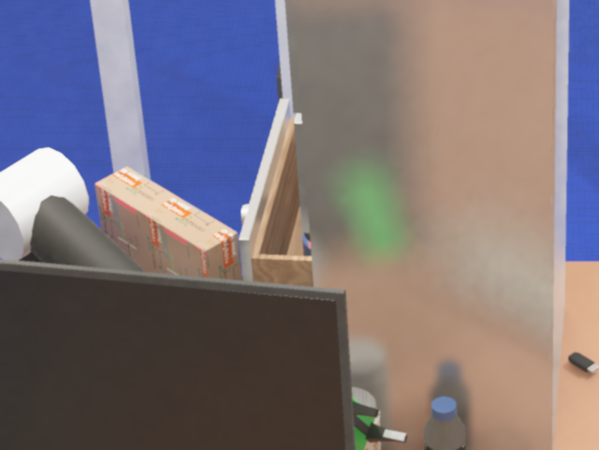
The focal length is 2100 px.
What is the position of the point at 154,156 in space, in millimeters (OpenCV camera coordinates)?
(-336, -160, 4874)

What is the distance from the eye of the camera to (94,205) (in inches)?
185.98

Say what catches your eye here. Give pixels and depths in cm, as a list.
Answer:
- plug [583, 362]: 275.8 cm

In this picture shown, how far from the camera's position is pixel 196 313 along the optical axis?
85.29 inches

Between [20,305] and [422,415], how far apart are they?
59.8 cm

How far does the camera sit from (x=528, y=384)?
252.9cm

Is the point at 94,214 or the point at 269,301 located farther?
the point at 94,214

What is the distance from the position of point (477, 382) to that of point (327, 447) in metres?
0.360

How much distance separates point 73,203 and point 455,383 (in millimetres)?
516

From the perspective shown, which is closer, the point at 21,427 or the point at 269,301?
the point at 269,301

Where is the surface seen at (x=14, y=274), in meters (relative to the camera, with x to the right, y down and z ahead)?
(-0.298, 0.051, 2.191)

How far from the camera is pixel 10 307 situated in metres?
2.219

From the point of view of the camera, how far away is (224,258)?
2.551 m

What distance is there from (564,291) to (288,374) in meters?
0.765

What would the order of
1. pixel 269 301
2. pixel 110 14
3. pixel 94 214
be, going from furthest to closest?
1. pixel 94 214
2. pixel 110 14
3. pixel 269 301

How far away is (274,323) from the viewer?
7.056 feet

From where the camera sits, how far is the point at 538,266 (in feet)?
7.954

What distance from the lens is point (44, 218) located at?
2535 millimetres
